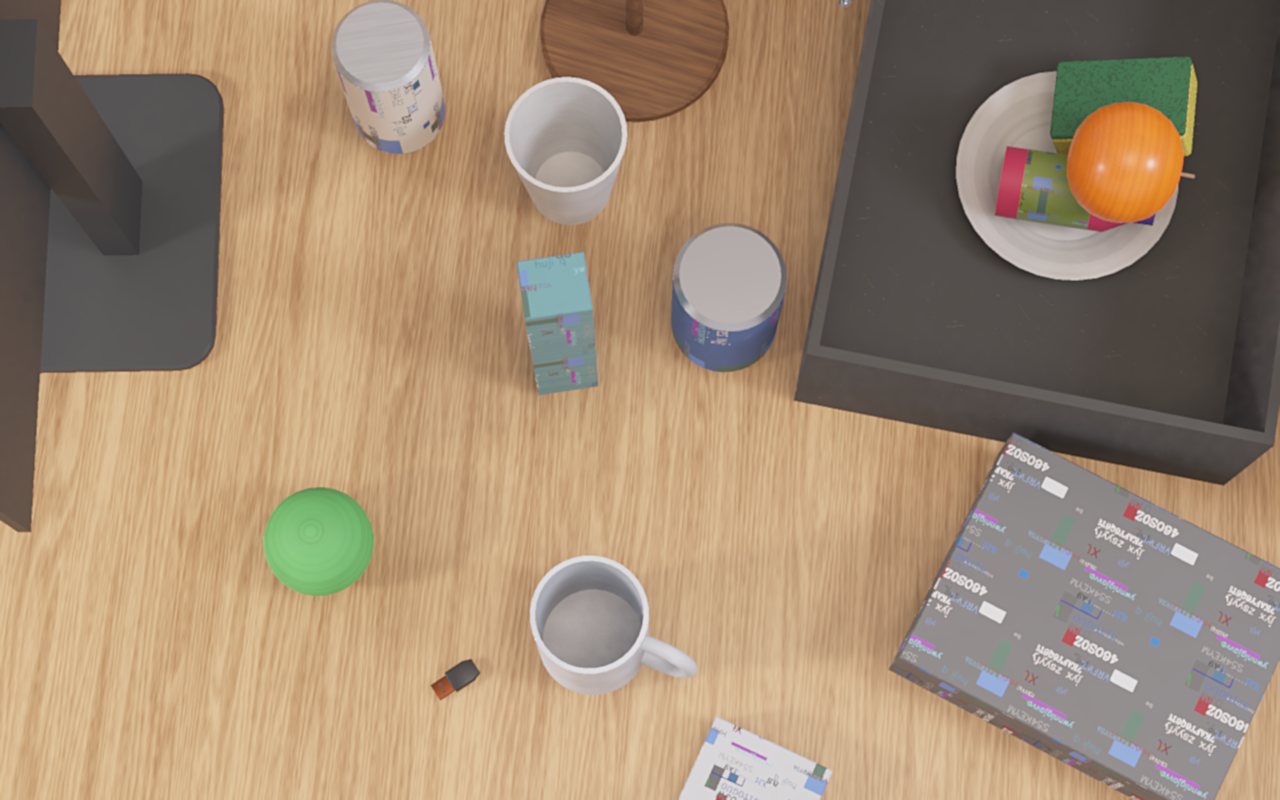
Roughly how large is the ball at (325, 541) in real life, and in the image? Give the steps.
Physical size ~ 7.1 cm
Endpoints: (264, 541), (373, 541)
Apparent size = 373 - 264 = 109 px
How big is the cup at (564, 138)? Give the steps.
Physical size ~ 9.5 cm
Endpoints: (540, 211), (584, 80)
Apparent size = sqrt((584 - 540)**2 + (211 - 80)**2) = 138 px
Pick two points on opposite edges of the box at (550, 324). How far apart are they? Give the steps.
Physical size ~ 4.1 cm
Endpoints: (526, 328), (592, 318)
Apparent size = sqrt((592 - 526)**2 + (328 - 318)**2) = 67 px
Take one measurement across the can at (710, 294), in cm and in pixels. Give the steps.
Physical size ~ 7.1 cm
Endpoints: (672, 290), (781, 304)
Apparent size = sqrt((781 - 672)**2 + (304 - 290)**2) = 110 px
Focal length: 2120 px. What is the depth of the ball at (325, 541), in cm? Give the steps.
Distance = focal length * physical size / apparent size = 2120 * 7.1 / 109 = 138.1 cm
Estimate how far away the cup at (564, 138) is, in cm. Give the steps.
Distance = focal length * physical size / apparent size = 2120 * 9.5 / 138 = 145.9 cm
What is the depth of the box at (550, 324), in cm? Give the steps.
Distance = focal length * physical size / apparent size = 2120 * 4.1 / 67 = 129.7 cm
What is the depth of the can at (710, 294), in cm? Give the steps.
Distance = focal length * physical size / apparent size = 2120 * 7.1 / 110 = 136.8 cm
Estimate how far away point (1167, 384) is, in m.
1.471
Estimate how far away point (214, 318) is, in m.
1.477
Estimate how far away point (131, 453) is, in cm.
146.2
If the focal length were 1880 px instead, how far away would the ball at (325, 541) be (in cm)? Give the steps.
Distance = focal length * physical size / apparent size = 1880 * 7.1 / 109 = 122.5 cm
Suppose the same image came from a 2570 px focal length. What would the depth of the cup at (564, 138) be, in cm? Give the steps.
Distance = focal length * physical size / apparent size = 2570 * 9.5 / 138 = 176.9 cm
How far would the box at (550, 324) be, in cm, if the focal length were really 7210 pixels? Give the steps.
Distance = focal length * physical size / apparent size = 7210 * 4.1 / 67 = 441.2 cm
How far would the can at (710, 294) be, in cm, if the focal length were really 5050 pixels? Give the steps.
Distance = focal length * physical size / apparent size = 5050 * 7.1 / 110 = 326.0 cm
